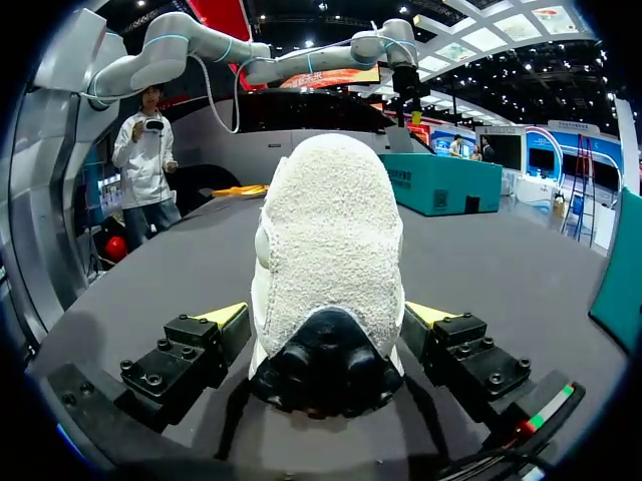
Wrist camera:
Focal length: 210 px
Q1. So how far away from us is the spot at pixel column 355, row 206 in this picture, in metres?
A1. Estimated at 0.066 m.

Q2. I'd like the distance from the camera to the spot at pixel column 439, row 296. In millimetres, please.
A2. 177 mm, roughly.

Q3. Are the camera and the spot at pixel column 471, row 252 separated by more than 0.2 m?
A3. yes

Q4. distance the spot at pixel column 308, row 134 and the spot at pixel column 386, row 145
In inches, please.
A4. approx 40.5 in

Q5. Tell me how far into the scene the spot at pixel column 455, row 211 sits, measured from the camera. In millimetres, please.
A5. It's about 446 mm away.

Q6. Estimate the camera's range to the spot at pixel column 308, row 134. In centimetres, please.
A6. About 240.1 cm.

